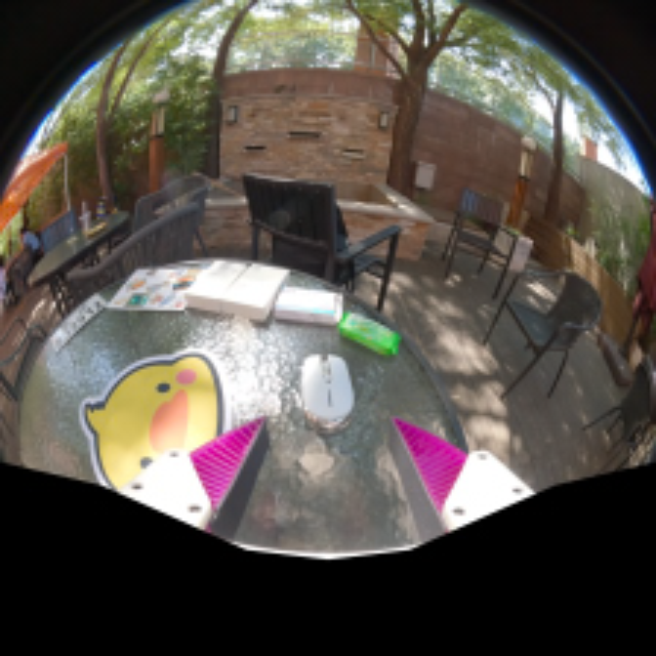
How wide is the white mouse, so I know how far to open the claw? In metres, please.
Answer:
0.056
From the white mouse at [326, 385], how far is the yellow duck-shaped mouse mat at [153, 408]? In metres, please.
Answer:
0.216
